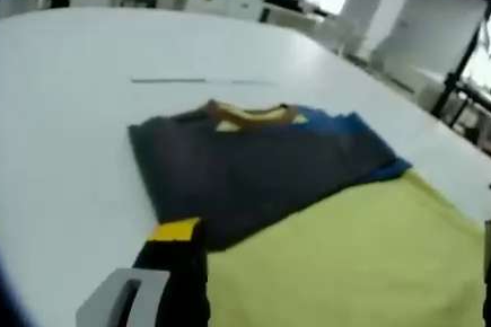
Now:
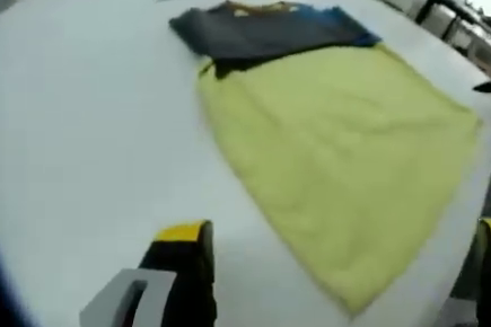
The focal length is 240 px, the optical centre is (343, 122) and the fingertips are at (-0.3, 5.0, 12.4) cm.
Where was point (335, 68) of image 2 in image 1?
[354, 227]
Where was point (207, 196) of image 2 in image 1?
out of view
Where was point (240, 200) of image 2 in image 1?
out of view
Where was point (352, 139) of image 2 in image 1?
out of view
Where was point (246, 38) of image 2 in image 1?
[229, 180]
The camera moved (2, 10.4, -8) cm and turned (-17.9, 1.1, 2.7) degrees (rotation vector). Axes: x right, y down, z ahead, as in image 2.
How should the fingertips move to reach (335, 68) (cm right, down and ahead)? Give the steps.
In image 1: (354, 227)
Lens distortion: too large to triangulate
Depth by eye: about 30.9 cm
Right of the camera: about -1.1 cm
Down from the camera: about -7.1 cm
From the fingertips = (right, down, depth) - fingertips = (-1.1, -7.1, 30.9) - (-0.3, 5.0, 12.4) = (-0.8, -12.1, 18.5) cm
Would closing now pinch that exact spot? no
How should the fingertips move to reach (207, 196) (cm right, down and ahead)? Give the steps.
In image 1: out of view, so can't triangulate
Depth by eye: about 13.5 cm
Right of the camera: about -9.1 cm
Down from the camera: about 4.9 cm
From the fingertips = (right, down, depth) - fingertips = (-9.1, 4.9, 13.5) - (-0.3, 5.0, 12.4) = (-8.8, -0.1, 1.1) cm
Would closing now pinch that exact spot? no
